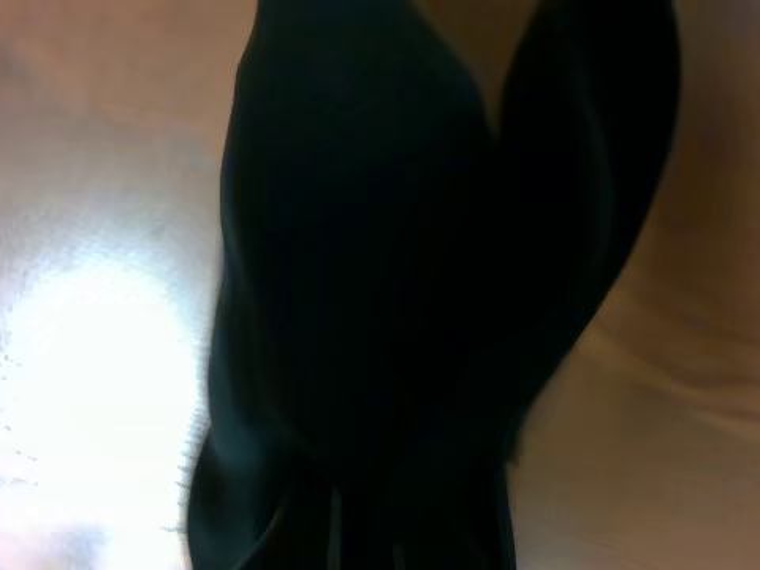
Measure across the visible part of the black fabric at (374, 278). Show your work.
True size ≈ 21.7 cm
Edges: (223, 263), (599, 302)
Size in pixels = √((599 − 223)² + (302 − 263)²) = 378 px
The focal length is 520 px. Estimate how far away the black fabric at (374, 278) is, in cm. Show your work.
Distance = focal length × true size ÷ size in pixels = 520 × 21.7 ÷ 378 = 29.9 cm
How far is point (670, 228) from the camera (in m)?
0.303
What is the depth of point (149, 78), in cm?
23.7
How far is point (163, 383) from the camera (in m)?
0.273
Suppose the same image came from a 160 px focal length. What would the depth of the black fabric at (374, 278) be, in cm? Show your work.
Distance = focal length × true size ÷ size in pixels = 160 × 21.7 ÷ 378 = 9.2 cm
